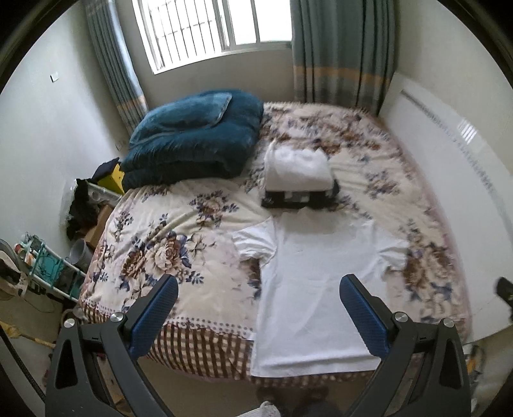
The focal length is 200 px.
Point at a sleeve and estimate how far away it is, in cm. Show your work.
Location: (255, 241)
Edge pixels: (238, 252), (275, 237)
Size in the image = √((275 - 238)² + (252 - 237)²) = 40 px
Actual size ≈ 16.2 cm
Distance from the camera = focal length · actual size / size in the image = 200 · 16.2 / 40 = 81.0 cm
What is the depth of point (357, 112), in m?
1.511
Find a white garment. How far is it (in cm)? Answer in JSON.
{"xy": [307, 333], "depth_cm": 57.0}
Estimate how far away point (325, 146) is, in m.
1.221
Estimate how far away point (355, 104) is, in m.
1.642
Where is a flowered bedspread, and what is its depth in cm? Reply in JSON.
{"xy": [175, 229], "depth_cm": 91.8}
